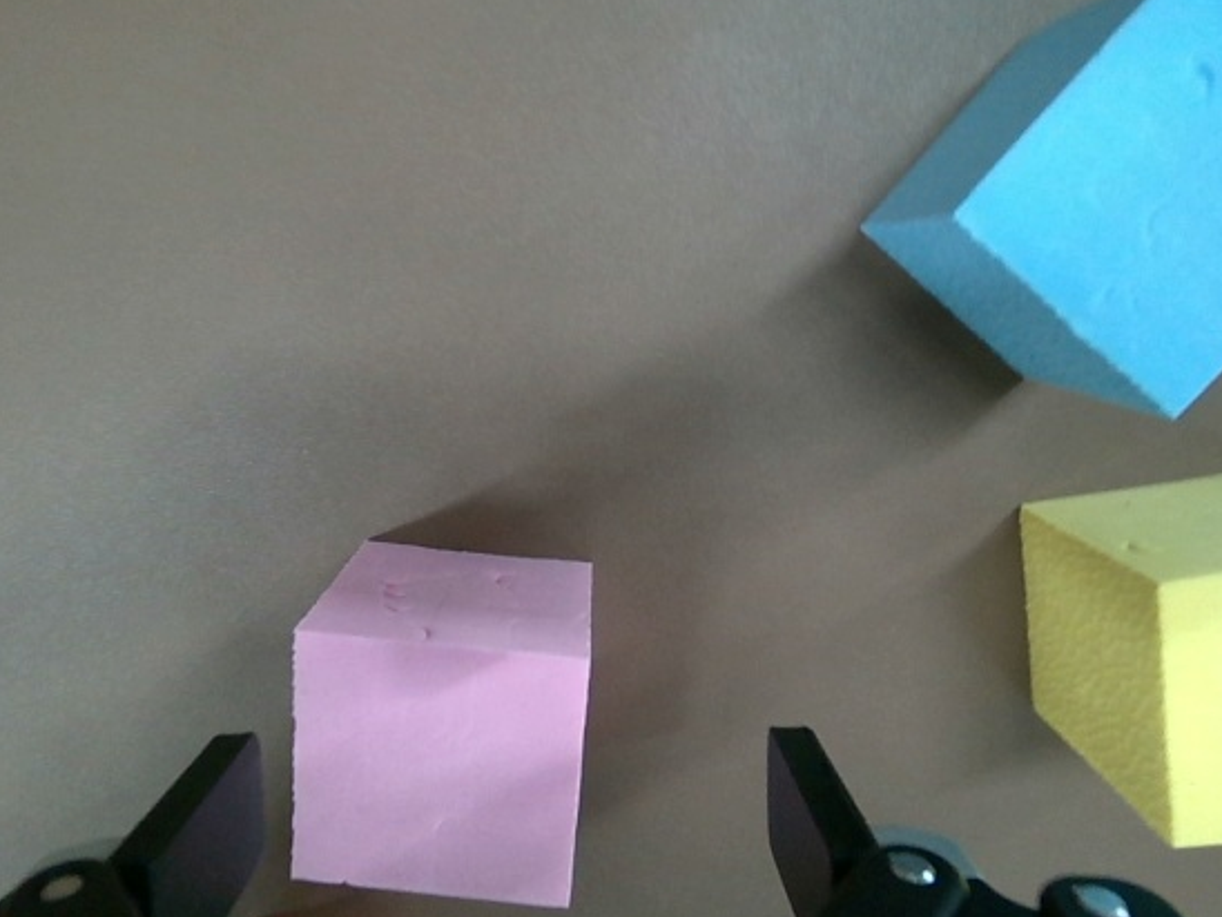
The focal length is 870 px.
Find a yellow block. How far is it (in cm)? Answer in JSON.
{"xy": [1153, 583], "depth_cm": 17.7}
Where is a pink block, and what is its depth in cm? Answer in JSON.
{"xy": [440, 661], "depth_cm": 17.5}
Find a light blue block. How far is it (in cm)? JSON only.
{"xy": [1089, 215], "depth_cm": 16.0}
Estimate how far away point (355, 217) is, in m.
0.220
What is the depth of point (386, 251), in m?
0.221
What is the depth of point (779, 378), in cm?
22.4
